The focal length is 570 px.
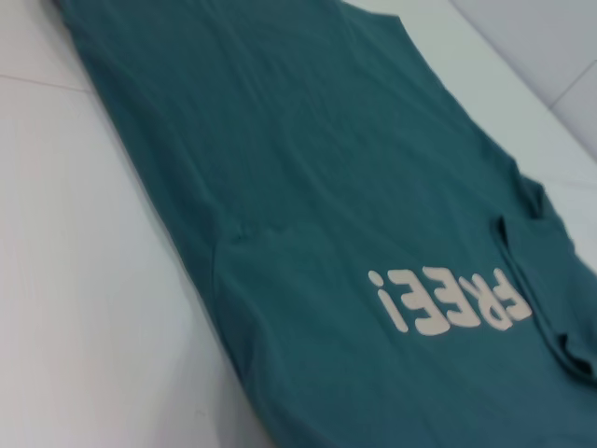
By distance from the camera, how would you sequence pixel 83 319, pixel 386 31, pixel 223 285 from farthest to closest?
1. pixel 386 31
2. pixel 223 285
3. pixel 83 319

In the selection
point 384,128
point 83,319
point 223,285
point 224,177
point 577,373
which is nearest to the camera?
point 83,319

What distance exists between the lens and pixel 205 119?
16.46 inches

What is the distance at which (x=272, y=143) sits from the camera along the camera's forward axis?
0.444 metres

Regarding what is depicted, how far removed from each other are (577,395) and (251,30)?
430 mm

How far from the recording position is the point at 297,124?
48.6 cm

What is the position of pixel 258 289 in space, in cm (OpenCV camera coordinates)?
(-1.9, 3.5, 31.8)

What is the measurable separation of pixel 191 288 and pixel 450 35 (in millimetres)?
832

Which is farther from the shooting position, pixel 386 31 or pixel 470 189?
pixel 386 31

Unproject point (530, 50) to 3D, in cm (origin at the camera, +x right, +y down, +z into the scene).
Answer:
(42.6, -31.7, 102.8)

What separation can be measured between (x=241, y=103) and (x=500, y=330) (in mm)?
269

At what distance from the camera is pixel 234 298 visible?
0.981ft

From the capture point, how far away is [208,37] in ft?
1.660

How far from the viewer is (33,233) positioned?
10.93 inches

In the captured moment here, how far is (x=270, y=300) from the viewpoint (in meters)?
0.318

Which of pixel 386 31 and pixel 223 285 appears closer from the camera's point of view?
pixel 223 285

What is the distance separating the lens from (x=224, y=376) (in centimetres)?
28.1

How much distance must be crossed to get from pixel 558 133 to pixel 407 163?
506 mm

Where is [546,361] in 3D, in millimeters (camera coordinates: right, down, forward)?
(194, 102, 439)

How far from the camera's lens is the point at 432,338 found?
381 mm

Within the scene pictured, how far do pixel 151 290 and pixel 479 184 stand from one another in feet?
1.373

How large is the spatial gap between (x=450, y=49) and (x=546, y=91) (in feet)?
0.699

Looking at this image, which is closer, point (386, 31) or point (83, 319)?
point (83, 319)
